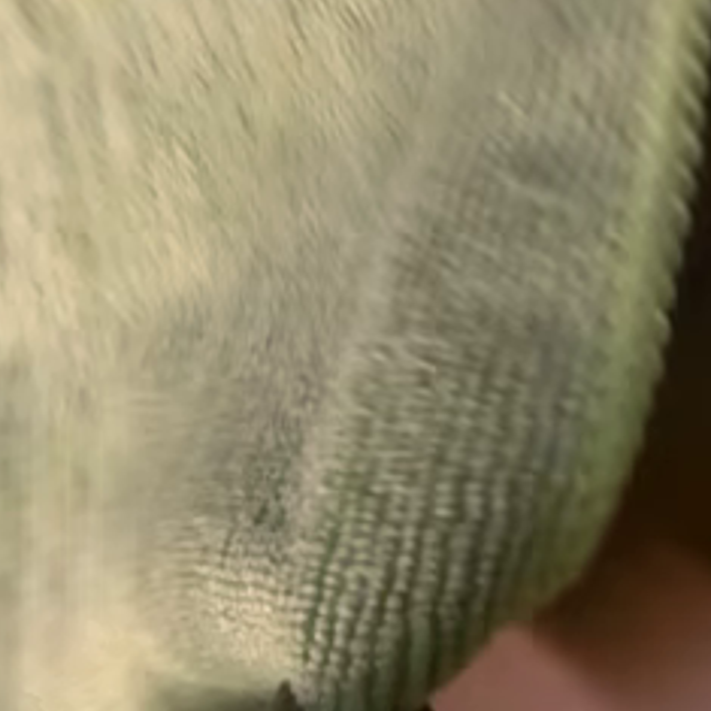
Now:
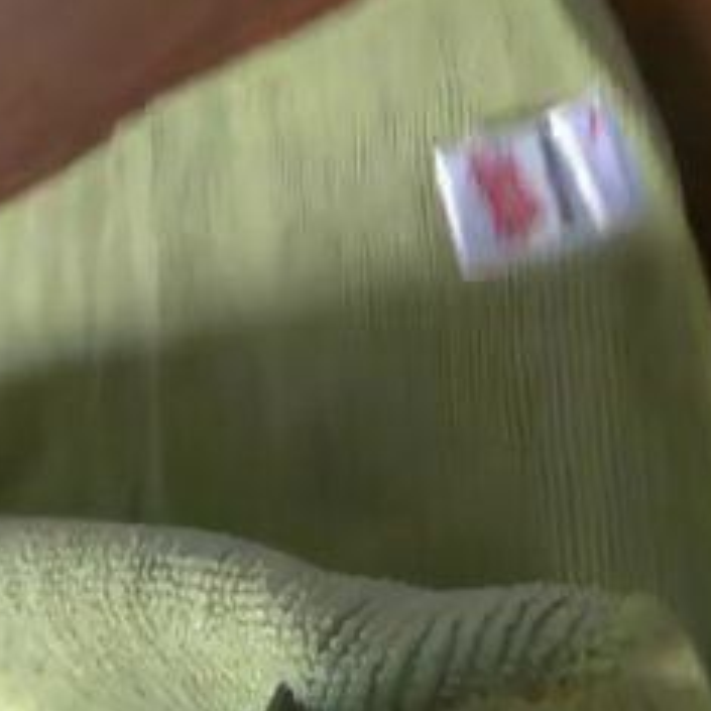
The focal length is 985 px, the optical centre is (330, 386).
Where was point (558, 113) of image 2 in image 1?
out of view
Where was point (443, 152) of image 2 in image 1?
out of view
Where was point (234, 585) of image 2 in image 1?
moved
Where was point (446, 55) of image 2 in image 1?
out of view
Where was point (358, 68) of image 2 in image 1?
out of view
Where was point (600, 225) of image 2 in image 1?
out of view
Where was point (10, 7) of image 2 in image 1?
out of view
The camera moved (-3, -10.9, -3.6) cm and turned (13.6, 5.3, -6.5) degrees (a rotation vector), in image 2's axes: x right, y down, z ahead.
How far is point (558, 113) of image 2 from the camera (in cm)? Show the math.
In image 1: out of view, so can't triangulate
Estimated depth ≈ 15.8 cm
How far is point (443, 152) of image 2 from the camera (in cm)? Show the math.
In image 1: out of view, so can't triangulate
Estimated depth ≈ 17.2 cm
